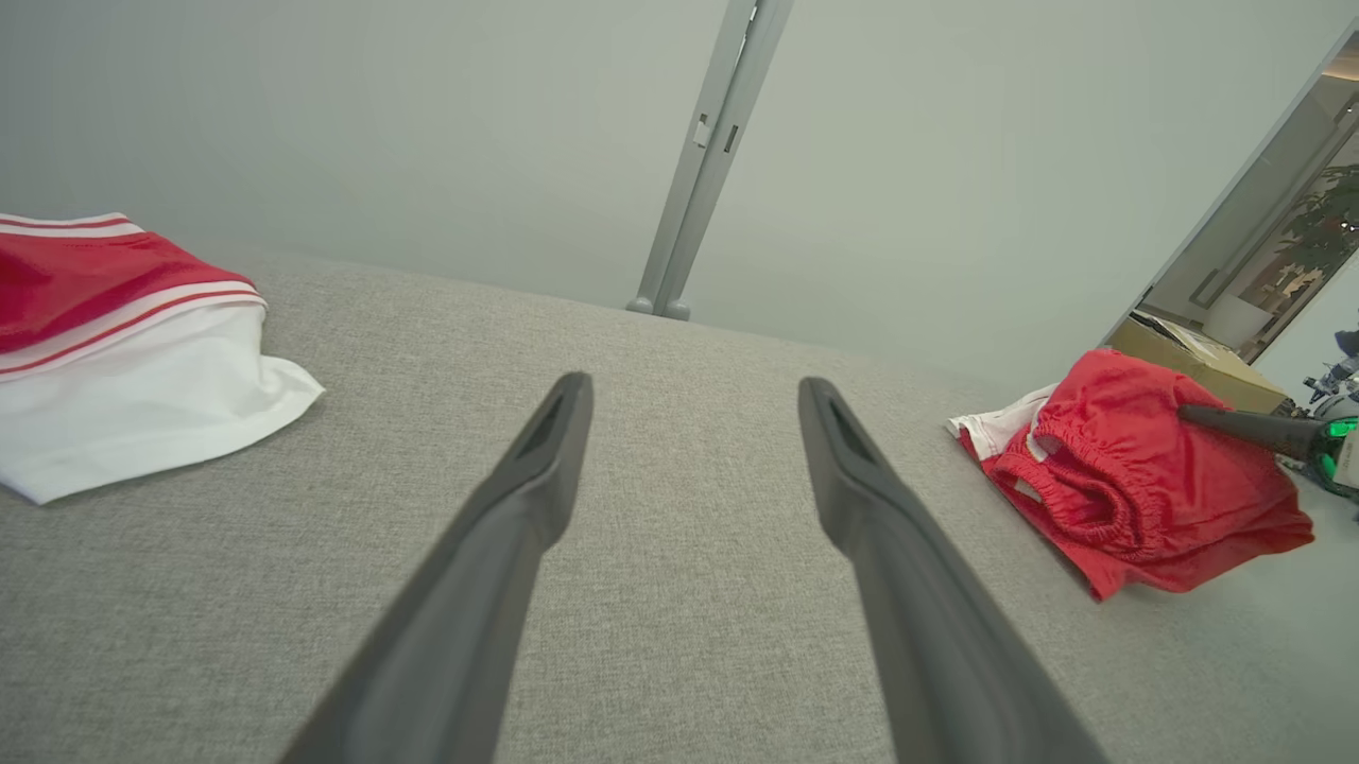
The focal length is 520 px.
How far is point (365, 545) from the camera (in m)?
0.176
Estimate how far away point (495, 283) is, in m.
0.619
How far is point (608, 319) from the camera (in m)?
0.378
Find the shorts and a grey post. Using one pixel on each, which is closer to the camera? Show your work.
Shorts: at (1125, 487), depth ≈ 29.9 cm
Grey post: at (689, 160), depth ≈ 61.0 cm
Depths: 29.9 < 61.0
Closer: shorts
